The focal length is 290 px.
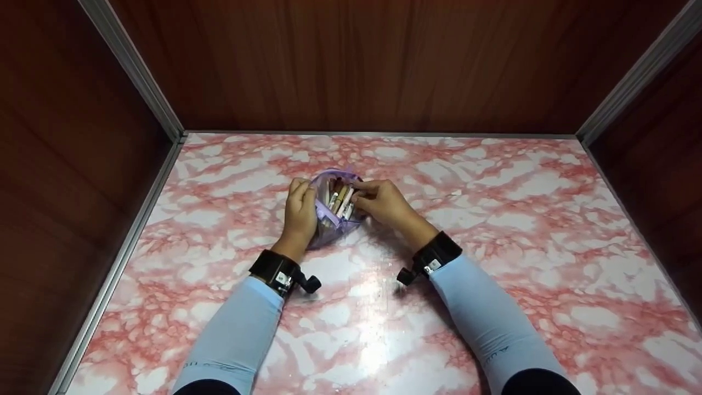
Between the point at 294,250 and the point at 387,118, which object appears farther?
the point at 387,118

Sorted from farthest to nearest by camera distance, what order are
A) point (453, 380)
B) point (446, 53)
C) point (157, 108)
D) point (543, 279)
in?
point (157, 108)
point (446, 53)
point (543, 279)
point (453, 380)

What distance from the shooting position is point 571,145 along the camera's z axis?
79.9 centimetres

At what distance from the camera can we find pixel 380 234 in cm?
64.0

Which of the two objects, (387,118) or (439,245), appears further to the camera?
(387,118)

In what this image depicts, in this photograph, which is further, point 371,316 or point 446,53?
point 446,53

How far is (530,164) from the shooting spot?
75.7cm

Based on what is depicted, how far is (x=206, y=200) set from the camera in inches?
27.11

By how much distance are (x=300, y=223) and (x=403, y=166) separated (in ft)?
1.090

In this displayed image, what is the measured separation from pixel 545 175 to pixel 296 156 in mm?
646

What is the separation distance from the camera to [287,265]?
53.0cm

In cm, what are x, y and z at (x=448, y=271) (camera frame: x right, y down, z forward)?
(17.7, 12.3, 49.7)

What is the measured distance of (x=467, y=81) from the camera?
73.0cm

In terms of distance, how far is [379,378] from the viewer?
1.587 ft

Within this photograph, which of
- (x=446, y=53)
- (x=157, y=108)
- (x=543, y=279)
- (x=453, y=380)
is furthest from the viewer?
(x=157, y=108)

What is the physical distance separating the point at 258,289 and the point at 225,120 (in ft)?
1.804

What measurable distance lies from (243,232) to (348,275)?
0.253m

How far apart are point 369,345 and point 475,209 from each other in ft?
1.280

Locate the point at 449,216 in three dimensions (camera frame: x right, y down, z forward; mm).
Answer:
(238, 38, 663)

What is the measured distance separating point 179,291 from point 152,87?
1.696 ft

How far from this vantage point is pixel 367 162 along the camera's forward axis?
0.761 meters

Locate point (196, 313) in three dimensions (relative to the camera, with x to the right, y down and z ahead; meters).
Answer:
(-0.282, 0.213, 0.544)

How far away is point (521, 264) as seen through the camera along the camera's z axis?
599 millimetres
